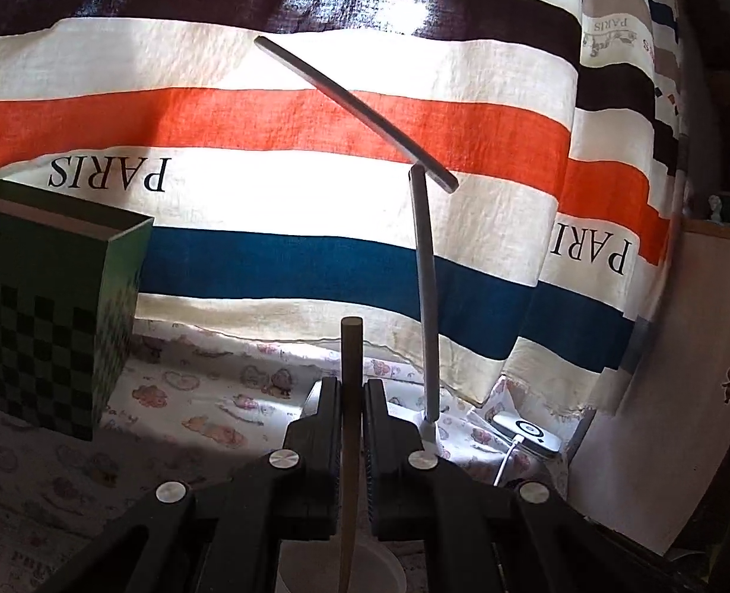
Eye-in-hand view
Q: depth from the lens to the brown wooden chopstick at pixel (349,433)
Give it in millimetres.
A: Looks like 121 mm.
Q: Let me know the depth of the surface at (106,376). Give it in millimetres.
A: About 199 mm from the camera.
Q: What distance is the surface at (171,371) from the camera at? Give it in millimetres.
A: It's 296 mm away.
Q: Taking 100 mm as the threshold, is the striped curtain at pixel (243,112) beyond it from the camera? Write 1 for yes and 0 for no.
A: 1
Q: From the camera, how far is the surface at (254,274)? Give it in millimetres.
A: Roughly 325 mm from the viewpoint.
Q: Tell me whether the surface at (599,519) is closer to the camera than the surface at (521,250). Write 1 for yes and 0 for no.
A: 0
